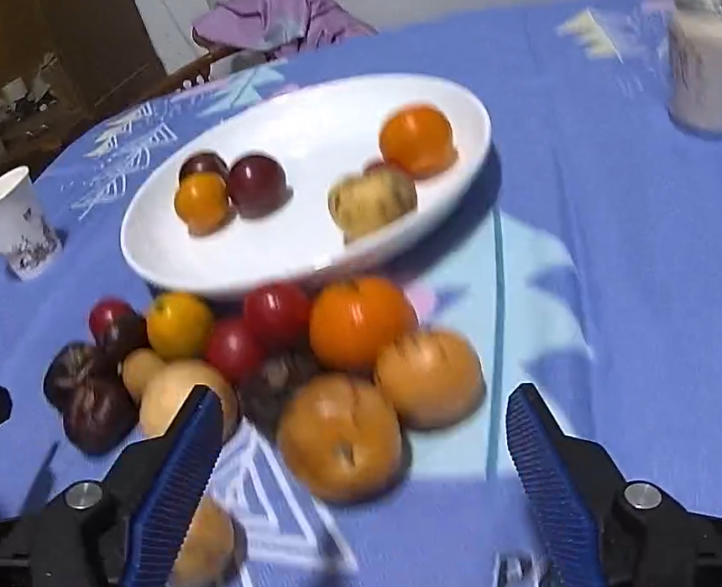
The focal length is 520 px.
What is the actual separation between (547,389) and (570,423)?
0.019 metres

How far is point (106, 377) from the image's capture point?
0.802 ft

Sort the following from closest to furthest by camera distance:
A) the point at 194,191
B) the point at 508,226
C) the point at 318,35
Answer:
the point at 508,226
the point at 194,191
the point at 318,35

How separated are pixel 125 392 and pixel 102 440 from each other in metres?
0.028

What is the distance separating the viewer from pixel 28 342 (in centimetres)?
32.4

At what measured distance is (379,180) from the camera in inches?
10.00

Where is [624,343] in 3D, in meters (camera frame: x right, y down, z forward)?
(0.111, 0.022, 0.198)

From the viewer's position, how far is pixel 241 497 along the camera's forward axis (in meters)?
0.198

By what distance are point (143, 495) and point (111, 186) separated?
0.501 metres

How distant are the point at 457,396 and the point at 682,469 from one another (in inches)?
3.51

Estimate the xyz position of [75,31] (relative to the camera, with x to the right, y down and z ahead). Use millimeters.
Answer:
(-737, -658, 1055)

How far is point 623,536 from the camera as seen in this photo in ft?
0.223

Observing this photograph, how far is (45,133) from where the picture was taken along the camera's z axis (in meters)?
1.091

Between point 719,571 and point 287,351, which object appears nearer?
point 719,571

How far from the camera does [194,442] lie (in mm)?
98

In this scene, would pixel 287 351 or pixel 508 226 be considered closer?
pixel 287 351

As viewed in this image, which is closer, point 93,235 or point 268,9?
point 93,235

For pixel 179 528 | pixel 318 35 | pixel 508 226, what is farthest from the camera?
pixel 318 35

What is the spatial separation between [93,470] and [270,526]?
0.350 ft

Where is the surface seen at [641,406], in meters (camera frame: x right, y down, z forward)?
(0.107, 0.045, 0.175)

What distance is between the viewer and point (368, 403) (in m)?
0.174

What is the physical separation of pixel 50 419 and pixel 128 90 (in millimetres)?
1276

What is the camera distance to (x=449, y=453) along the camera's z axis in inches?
7.49
